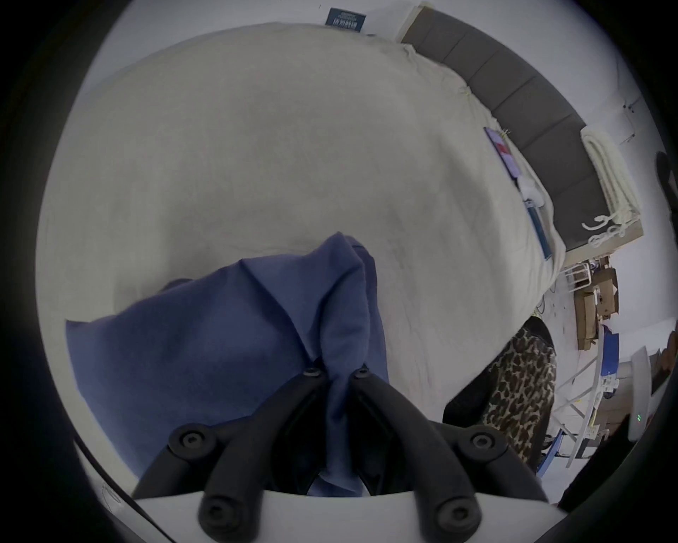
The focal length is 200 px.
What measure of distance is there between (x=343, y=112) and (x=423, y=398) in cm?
34.4

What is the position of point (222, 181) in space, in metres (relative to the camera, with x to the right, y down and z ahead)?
(-0.101, -0.078, 0.142)

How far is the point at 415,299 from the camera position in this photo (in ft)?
0.58

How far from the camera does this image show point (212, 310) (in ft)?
0.37

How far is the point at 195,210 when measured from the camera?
0.428 ft

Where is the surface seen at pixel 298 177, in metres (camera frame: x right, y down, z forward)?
(-0.037, -0.084, 0.164)

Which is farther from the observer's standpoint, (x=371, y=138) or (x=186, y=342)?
(x=371, y=138)

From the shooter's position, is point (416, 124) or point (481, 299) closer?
point (481, 299)

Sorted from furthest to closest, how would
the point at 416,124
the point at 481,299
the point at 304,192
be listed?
1. the point at 416,124
2. the point at 481,299
3. the point at 304,192

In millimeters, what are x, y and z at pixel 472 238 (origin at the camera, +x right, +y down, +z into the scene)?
(175, -45, 224)

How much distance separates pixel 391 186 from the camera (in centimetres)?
19.5

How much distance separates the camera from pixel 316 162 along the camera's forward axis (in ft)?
0.57

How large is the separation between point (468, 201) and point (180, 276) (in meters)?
0.34

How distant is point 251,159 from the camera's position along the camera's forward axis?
0.506 ft

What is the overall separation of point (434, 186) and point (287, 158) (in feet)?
0.58

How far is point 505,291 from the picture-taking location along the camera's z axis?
0.23 meters

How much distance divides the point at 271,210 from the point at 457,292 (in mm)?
204

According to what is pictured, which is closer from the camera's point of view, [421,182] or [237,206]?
[237,206]

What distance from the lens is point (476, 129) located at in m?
0.32

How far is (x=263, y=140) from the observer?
0.16 meters

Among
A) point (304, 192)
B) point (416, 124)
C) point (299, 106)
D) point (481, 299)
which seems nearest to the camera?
point (304, 192)

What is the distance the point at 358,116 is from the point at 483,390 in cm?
47.7

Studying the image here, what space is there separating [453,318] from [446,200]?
0.474 ft
